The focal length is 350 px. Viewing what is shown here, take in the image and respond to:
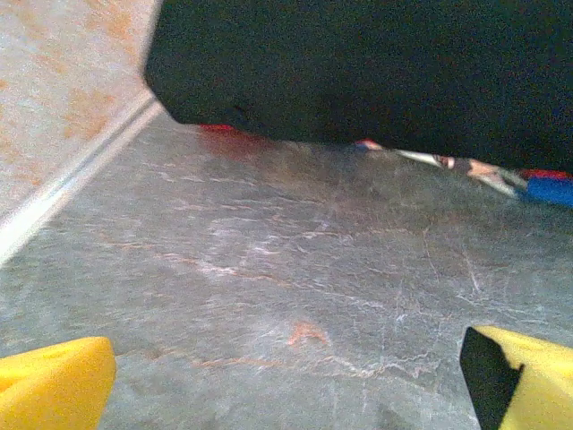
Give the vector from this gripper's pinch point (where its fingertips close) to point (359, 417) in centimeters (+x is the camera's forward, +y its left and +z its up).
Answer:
(5.1, -3.1, -4.8)

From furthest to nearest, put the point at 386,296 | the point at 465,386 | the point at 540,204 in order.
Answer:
the point at 540,204, the point at 386,296, the point at 465,386

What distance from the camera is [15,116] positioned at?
263 millimetres

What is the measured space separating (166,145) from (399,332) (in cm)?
19.2

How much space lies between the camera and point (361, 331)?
16.4 cm

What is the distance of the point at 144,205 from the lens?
21.8 centimetres

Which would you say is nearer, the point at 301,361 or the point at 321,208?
the point at 301,361

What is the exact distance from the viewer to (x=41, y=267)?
197 mm

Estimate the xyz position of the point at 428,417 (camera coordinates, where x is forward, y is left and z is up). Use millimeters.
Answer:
(143, -60, -82)

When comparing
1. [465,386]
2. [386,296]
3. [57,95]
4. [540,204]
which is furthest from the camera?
[57,95]

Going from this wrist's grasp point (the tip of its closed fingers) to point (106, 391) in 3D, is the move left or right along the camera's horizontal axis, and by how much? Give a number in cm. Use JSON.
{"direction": "left", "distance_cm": 4.7}

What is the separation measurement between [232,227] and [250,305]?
49mm

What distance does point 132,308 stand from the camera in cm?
17.9

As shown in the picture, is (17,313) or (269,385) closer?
(269,385)

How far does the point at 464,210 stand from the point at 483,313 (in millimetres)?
60

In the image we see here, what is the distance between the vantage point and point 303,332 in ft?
0.544

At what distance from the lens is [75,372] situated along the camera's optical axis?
0.258 feet

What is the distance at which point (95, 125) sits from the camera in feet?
1.069

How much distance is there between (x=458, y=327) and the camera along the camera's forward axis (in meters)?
0.162

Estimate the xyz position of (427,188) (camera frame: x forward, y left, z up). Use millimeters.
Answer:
(211, -88, 16)

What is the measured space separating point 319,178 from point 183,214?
8.6 centimetres

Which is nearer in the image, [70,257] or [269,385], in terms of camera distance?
[269,385]

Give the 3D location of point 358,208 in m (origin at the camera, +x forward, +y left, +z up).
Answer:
(0.206, -0.045, 0.004)

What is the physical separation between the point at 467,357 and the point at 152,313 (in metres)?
0.142

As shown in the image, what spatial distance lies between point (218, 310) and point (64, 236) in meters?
0.110

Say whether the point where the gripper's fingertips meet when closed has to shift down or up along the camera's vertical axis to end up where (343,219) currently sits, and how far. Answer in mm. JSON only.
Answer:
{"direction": "up", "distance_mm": 32}

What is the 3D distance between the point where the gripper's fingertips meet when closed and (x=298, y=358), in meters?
0.073
